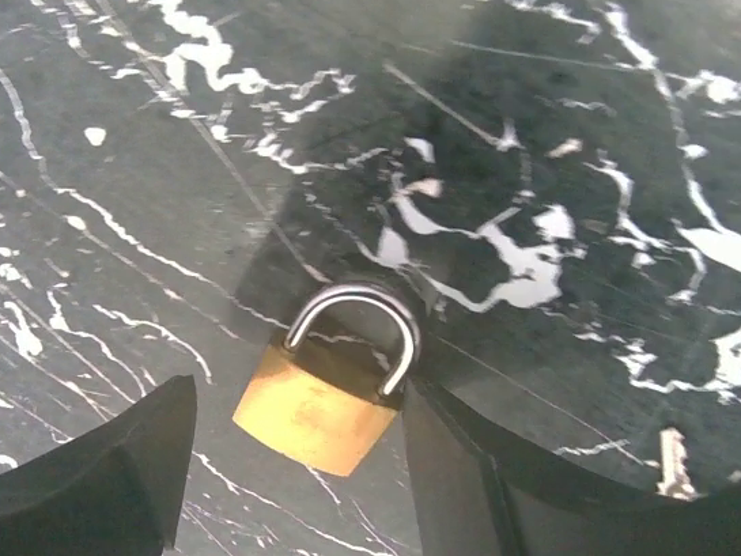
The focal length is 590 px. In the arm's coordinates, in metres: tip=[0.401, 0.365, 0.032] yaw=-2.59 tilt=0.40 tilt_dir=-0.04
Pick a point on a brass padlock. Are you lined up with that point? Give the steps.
Brass padlock: at (316, 420)
Going straight down, the gripper lands at: (275, 384)
Gap right in the picture ≈ 0.012 m
Gap up in the picture ≈ -0.004 m
Picture right, in the arm's axes = (cos(yaw), sin(yaw)) = (cos(-2.59), sin(-2.59)) = (-0.852, -0.524)
Picture up, in the arm's axes = (-sin(yaw), cos(yaw)) = (0.524, -0.852)
Move = gap right · picture right + gap up · picture up = 0.012 · (-0.852, -0.524) + (-0.004) · (0.524, -0.852) = (-0.012, -0.003) m
Goal = tip + move = (0.401, 0.365) + (-0.012, -0.003) = (0.389, 0.362) m
Length of the move = √((-0.012)² + (-0.003)²) = 0.012 m
Lined up (within 0.02 m)? 0.012 < 0.02, so yes
